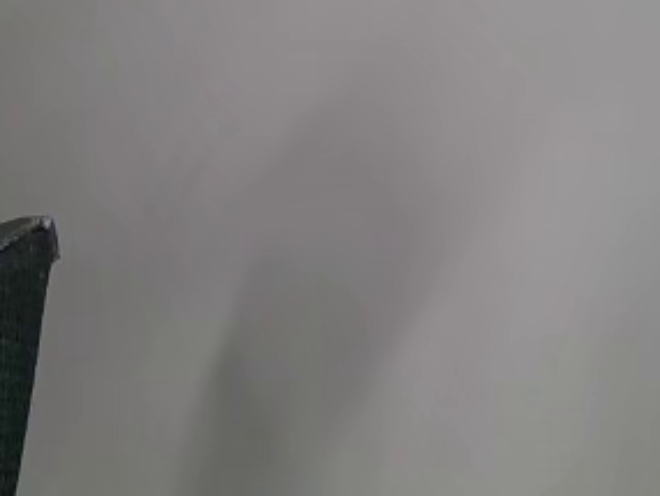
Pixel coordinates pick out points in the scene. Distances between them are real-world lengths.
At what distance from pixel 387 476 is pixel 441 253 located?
3.7cm

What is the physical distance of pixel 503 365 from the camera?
14.5cm

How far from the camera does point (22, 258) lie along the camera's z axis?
8.8 centimetres

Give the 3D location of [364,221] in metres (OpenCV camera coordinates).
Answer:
(0.005, -0.005, 0.152)

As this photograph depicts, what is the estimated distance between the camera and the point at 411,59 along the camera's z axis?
0.168 m

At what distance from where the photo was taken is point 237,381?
0.136 metres

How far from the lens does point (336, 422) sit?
13.7 centimetres

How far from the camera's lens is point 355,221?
0.152m

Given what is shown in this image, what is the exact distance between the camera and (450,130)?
163 mm

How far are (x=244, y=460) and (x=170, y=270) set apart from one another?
0.102 ft

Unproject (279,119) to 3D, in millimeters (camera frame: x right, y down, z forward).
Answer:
(-9, -22, 157)

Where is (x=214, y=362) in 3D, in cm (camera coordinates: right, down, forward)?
(-1.7, 1.7, 13.6)

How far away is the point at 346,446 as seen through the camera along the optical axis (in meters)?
0.136

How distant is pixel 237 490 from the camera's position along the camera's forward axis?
0.129m
